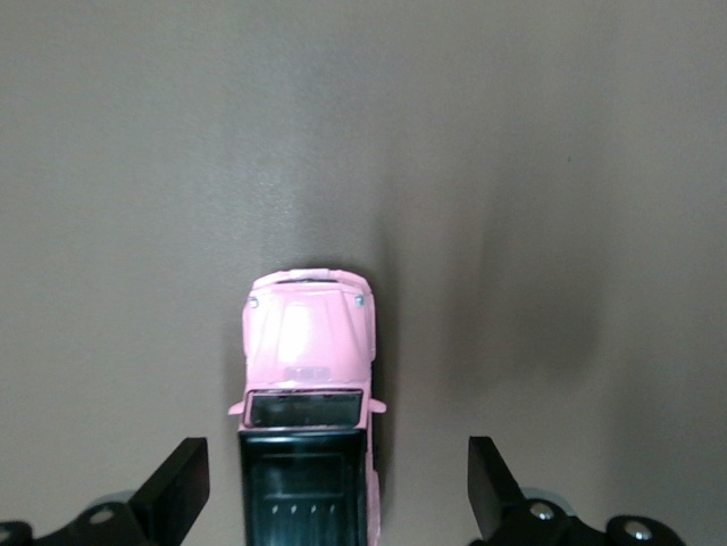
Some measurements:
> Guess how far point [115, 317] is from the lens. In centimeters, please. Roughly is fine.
The depth is 18 cm.
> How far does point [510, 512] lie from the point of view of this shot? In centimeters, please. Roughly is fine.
About 11 cm.
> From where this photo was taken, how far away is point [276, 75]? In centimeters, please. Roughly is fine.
18 cm, roughly.
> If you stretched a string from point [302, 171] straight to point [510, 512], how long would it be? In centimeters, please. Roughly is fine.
Around 14 cm.
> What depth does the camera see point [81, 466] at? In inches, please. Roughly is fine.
The camera is 8 in from point [81, 466].
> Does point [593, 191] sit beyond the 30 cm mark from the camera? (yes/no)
no
